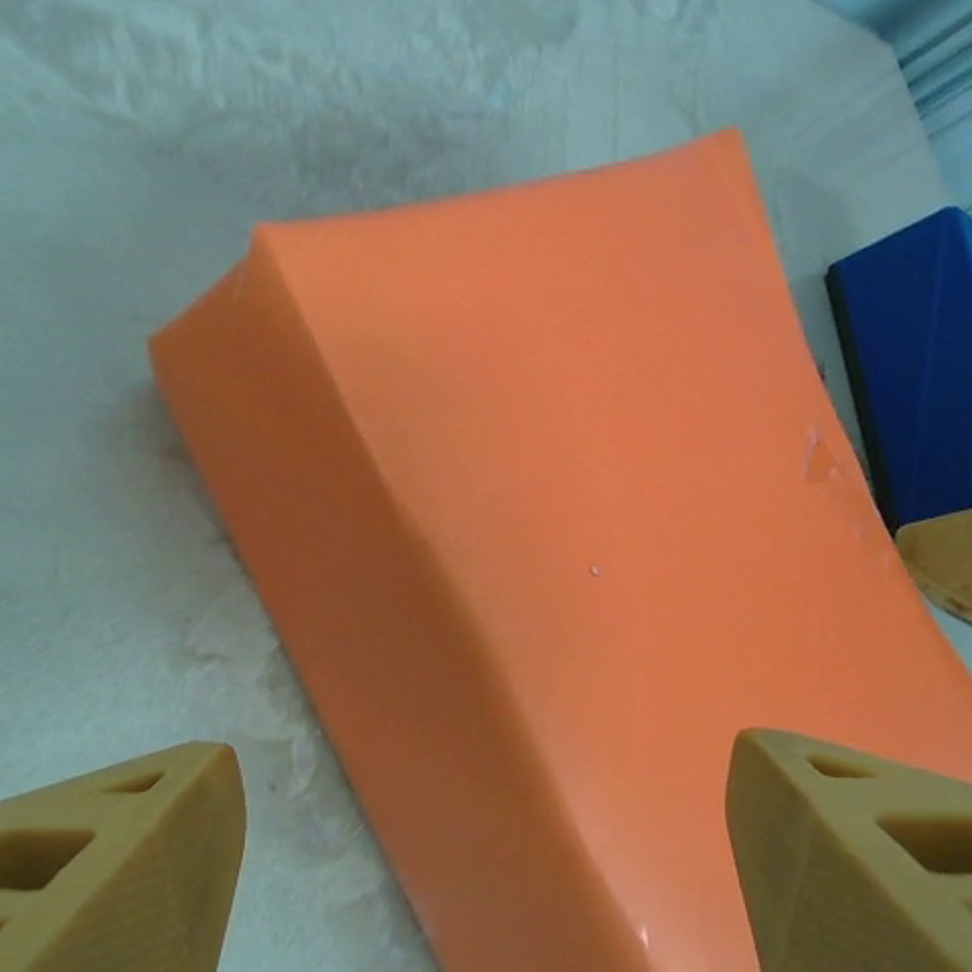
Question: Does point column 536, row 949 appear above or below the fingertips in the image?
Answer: below

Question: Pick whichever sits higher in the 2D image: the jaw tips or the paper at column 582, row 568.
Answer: the paper at column 582, row 568

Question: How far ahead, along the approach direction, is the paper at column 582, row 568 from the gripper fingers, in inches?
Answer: 2 in

